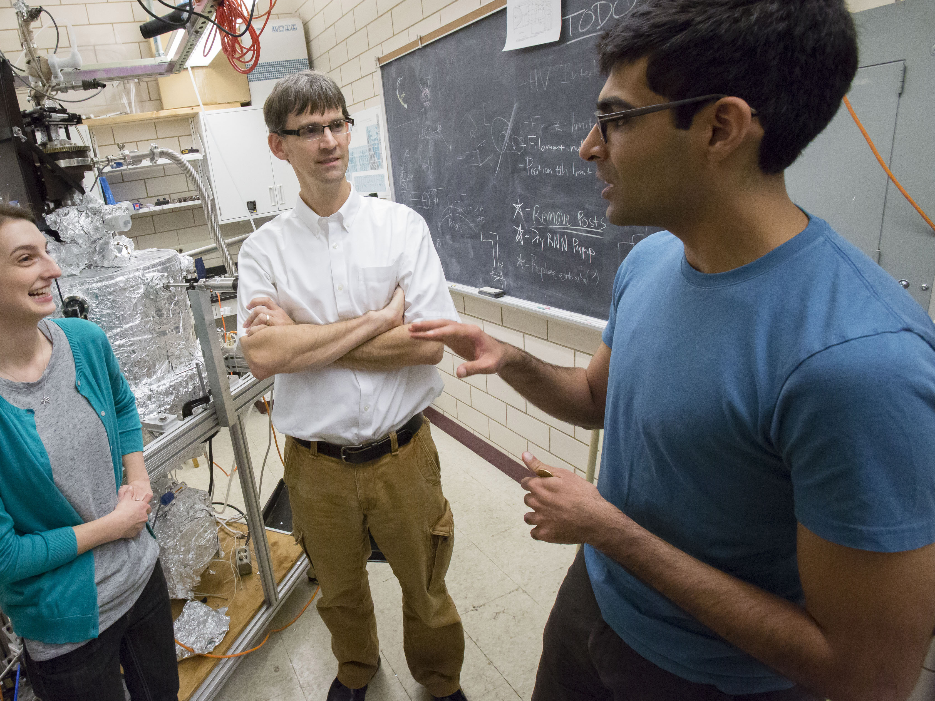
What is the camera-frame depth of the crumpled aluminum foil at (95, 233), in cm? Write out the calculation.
Opposite edges: (47, 245), (133, 245)
Physical size parallel to the image plane ≈ 25.1 cm
Size in pixels = 133 − 47 = 86 px
Focal length ≈ 540 px
Distance = focal length × physical size ÷ size in pixels = 540 × 25.1 ÷ 86 = 157.6 cm
